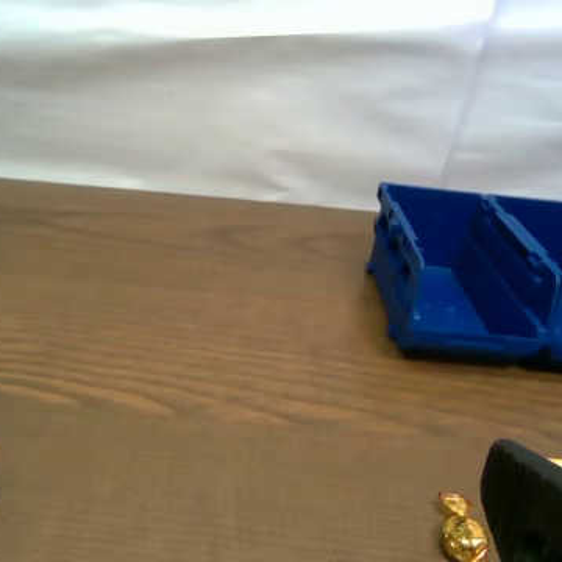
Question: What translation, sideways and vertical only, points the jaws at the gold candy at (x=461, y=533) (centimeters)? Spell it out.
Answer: Eleven centimetres right, fifteen centimetres down.

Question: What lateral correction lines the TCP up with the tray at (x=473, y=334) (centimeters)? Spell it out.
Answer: Sixteen centimetres right.

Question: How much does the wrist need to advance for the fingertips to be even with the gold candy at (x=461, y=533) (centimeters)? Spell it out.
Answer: Eleven centimetres.

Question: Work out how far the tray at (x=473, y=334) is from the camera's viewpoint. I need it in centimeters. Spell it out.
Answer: Thirty-five centimetres.

